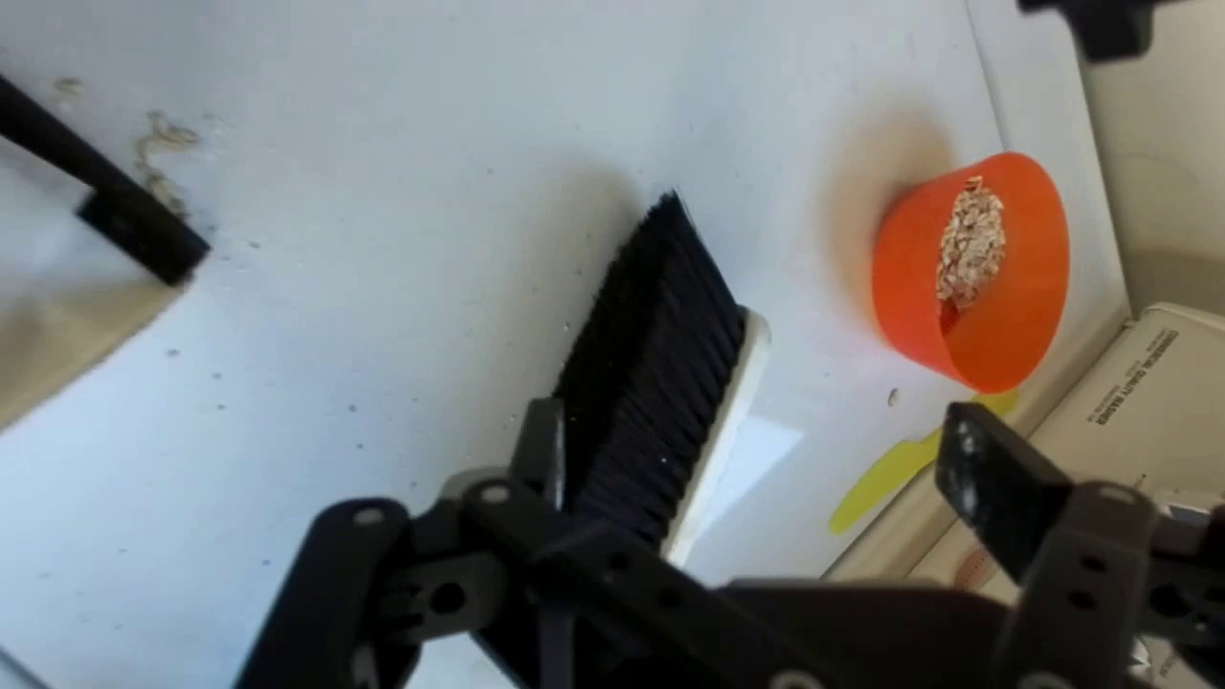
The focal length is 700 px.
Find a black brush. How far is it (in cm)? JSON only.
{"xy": [653, 360], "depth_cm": 27.5}
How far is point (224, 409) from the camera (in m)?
0.23
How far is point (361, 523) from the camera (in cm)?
10.4
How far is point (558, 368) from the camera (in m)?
0.29
